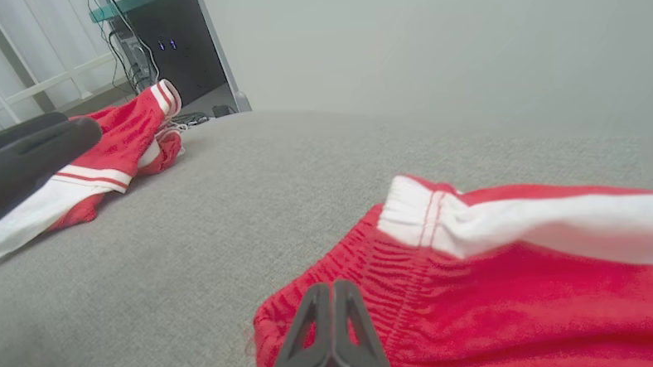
- the point at (36, 196) vs the point at (430, 260) nearer: the point at (430, 260)
- which farther the point at (447, 41) or the point at (237, 87): the point at (237, 87)
- the point at (13, 137) or the point at (21, 300) in front: the point at (13, 137)
- the point at (588, 306) range from camera: 0.102 meters
